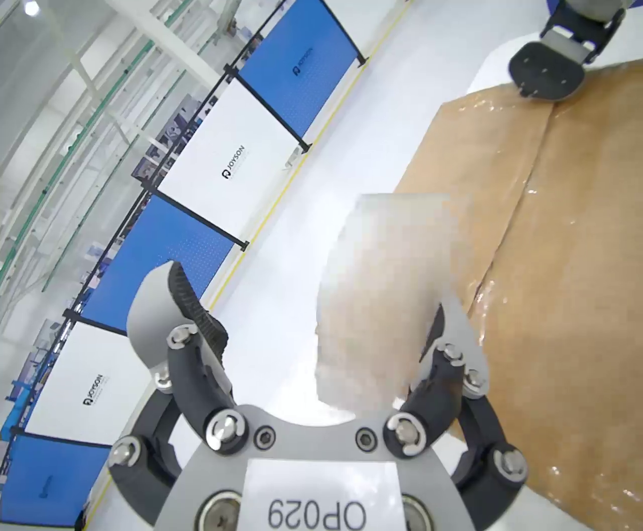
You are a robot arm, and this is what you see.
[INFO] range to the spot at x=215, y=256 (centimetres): 276
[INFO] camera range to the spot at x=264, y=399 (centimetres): 139
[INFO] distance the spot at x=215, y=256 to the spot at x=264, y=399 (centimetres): 184
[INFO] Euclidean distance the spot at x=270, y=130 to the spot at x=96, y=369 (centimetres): 323
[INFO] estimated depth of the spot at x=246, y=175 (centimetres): 270
